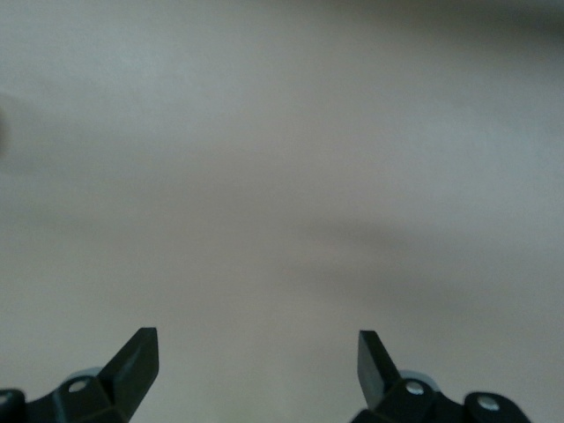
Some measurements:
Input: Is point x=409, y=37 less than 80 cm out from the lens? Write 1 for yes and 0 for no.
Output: 1
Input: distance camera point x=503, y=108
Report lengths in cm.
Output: 54.4 cm
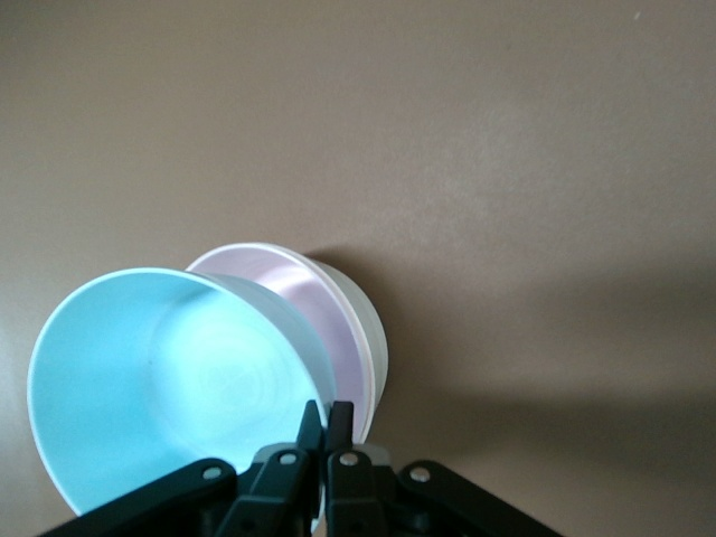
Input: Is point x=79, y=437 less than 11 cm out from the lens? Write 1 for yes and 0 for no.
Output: 0
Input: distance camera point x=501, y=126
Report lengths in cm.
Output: 19.7 cm
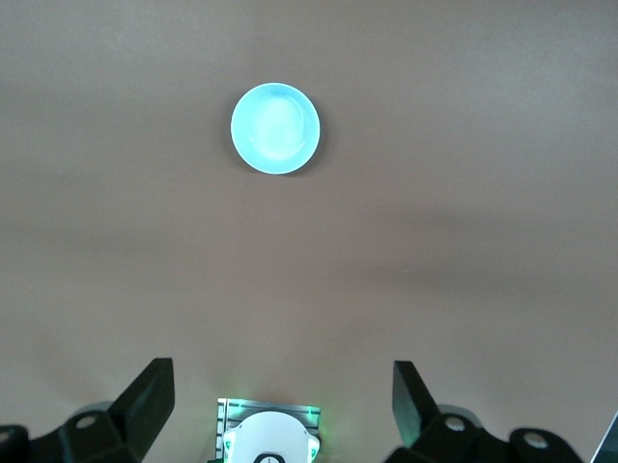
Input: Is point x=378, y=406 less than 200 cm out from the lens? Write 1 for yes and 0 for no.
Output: 1
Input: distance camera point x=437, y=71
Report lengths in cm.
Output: 52.1 cm
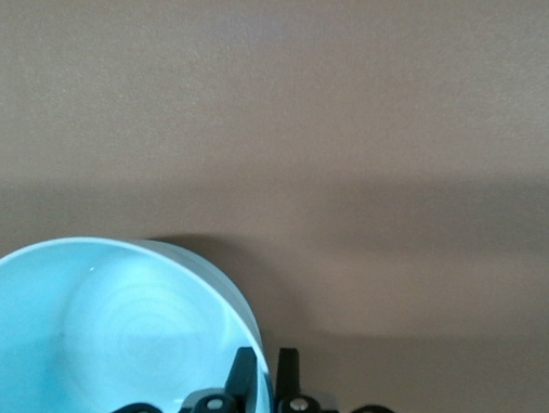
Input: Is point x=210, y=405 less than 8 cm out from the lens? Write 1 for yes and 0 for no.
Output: 0
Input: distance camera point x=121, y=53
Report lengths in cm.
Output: 17.0 cm
